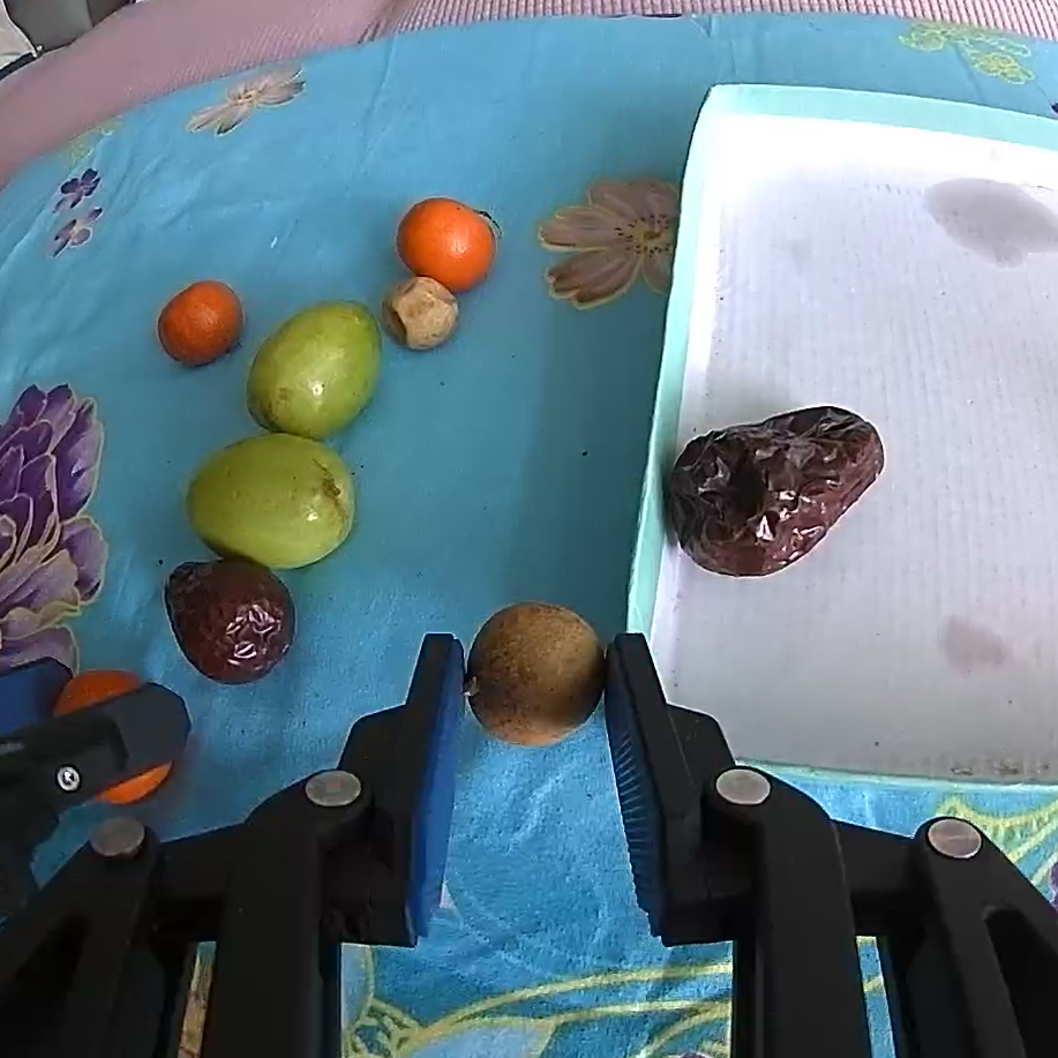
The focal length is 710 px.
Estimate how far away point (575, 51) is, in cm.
32.6
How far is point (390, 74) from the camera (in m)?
0.355
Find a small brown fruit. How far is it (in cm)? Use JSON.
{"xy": [532, 667], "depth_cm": 11.7}
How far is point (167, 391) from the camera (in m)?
0.254
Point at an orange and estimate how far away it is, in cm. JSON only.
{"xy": [443, 240], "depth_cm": 22.8}
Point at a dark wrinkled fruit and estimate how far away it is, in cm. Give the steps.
Pixel: (750, 495)
Opposite edges: (760, 423), (794, 559)
Size in the image = √((794 − 760)² + (559 − 423)²) = 140 px
Real size ≈ 3.1 cm
Depth = focal length × real size ÷ size in the image = 710 × 3.1 ÷ 140 = 15.7 cm
